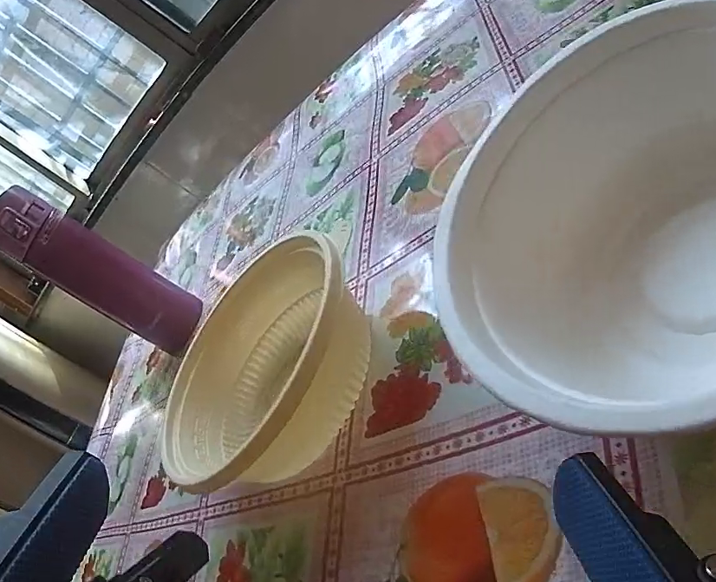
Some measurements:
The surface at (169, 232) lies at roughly 158.8 cm from the camera.
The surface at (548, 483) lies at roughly 15.5 cm from the camera.
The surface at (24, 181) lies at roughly 163.1 cm from the camera.
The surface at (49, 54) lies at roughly 130.6 cm from the camera.
